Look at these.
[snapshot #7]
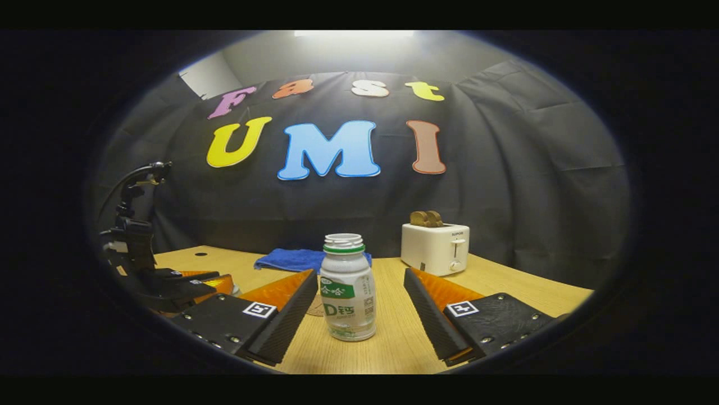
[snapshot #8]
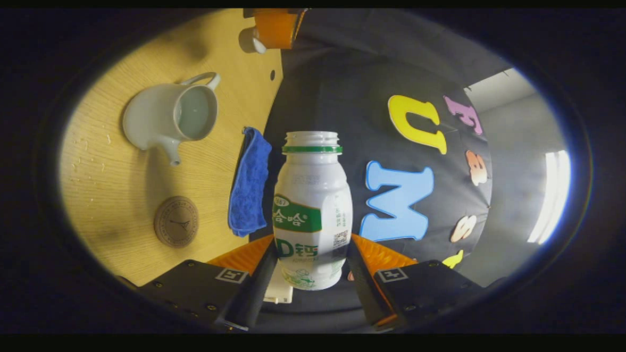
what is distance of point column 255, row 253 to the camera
approx. 0.106 m
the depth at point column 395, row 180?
approx. 0.540 m
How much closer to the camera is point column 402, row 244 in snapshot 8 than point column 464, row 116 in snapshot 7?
0.099 m
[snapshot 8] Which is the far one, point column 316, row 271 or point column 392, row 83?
point column 392, row 83
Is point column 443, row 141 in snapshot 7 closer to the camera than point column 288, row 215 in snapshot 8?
no
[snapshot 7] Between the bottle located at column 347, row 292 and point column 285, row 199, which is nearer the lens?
the bottle located at column 347, row 292
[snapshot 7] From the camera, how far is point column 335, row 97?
approx. 0.612 m
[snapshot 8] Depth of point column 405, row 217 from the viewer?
approx. 0.508 m
